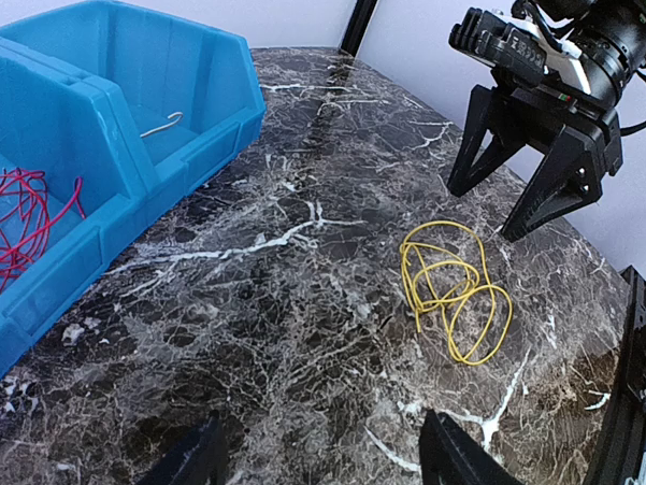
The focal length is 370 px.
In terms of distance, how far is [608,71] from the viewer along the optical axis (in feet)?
0.557

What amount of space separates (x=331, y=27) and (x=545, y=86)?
0.621 meters

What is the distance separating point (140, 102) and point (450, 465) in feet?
1.358

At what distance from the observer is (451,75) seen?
0.627m

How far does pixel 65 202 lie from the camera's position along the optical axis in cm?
23.7

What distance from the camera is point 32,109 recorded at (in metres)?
0.189

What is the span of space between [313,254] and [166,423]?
168 millimetres

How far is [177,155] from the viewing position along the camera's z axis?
0.238 meters

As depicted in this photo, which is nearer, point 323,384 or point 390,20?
point 323,384

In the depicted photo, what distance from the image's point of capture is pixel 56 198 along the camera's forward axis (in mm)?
239

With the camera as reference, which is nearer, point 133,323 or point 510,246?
point 133,323

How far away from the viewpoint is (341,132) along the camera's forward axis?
0.437 metres

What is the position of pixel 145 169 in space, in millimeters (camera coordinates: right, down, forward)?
(-108, -44, 204)

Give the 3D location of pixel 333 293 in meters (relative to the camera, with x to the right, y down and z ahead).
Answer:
(0.008, 0.037, 0.272)

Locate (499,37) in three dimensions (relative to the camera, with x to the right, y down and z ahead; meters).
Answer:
(0.084, -0.097, 0.143)

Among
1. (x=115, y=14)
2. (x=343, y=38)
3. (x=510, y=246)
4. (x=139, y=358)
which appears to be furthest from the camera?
(x=343, y=38)

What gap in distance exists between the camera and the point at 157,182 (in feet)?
0.702

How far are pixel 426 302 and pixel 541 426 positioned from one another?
147mm

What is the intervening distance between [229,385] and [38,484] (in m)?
0.130

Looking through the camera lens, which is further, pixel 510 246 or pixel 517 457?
pixel 510 246

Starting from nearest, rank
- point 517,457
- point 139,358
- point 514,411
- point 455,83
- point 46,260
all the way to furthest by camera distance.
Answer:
point 46,260
point 139,358
point 517,457
point 514,411
point 455,83

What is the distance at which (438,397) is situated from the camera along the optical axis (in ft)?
0.776

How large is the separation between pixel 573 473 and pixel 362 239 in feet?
0.920
